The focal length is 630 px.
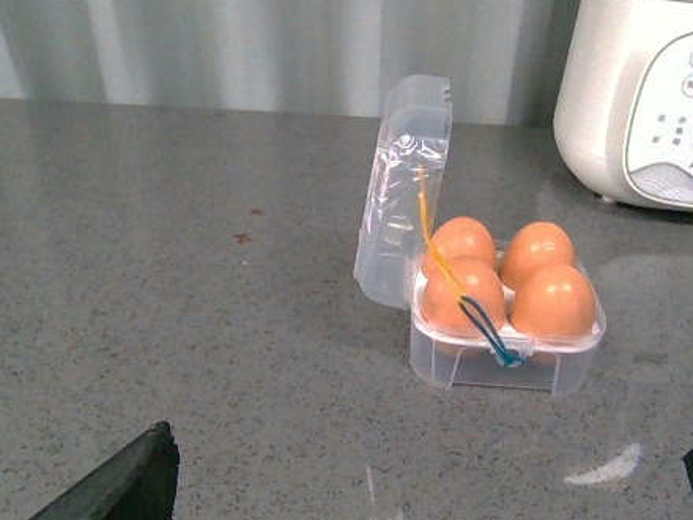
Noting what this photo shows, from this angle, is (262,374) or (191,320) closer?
(262,374)

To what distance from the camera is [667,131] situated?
47.6 cm

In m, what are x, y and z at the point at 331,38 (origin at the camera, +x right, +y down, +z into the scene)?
(-0.016, -0.248, 0.734)

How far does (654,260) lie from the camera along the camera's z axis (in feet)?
1.502

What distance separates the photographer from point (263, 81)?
0.760 m

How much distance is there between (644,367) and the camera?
341 mm

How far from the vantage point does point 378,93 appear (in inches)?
29.78

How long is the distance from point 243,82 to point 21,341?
486 mm

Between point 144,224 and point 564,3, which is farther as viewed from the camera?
point 564,3

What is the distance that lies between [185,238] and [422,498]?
0.287m

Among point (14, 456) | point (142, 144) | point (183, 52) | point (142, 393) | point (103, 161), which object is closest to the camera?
point (14, 456)

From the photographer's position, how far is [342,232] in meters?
0.485

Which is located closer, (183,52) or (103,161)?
(103,161)

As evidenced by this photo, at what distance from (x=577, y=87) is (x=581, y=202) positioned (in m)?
0.098

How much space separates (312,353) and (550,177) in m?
0.370

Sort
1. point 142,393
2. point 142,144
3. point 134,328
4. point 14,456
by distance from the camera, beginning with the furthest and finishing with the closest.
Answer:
point 142,144
point 134,328
point 142,393
point 14,456

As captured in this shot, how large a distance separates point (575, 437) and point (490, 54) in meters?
0.541

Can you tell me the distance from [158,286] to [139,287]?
12mm

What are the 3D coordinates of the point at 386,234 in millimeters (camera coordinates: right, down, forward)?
(20, -12, 306)

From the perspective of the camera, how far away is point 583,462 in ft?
0.901

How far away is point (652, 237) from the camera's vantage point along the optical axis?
49.3cm

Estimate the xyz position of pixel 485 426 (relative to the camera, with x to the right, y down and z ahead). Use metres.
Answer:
(0.068, 0.080, 0.296)

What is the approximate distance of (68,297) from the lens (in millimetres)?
395
